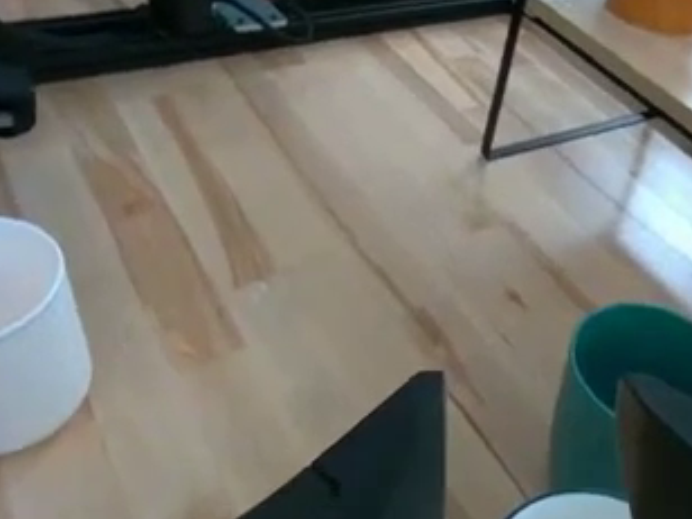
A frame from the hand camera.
Question: Nearer to camera: the spot at column 192, row 344, or the spot at column 540, row 185?
Answer: The spot at column 192, row 344.

Question: Depth estimate for the dark green handleless cup near column 592, row 428, please.
Answer: 30.9 cm.

Question: Can you tell me whether the spot at column 277, row 511 or the spot at column 636, row 99 is closer to the camera?
Answer: The spot at column 277, row 511.

Question: Which one is more in the foreground, the spot at column 299, row 340 or the spot at column 115, row 61?
Answer: The spot at column 299, row 340.

Question: Tell me how far it is between the spot at column 540, row 185 and the spot at column 299, row 340.
Answer: 24.7 cm.

Question: Give the depth of the spot at column 329, row 176 relative to the camera.
Answer: 57.3 cm.

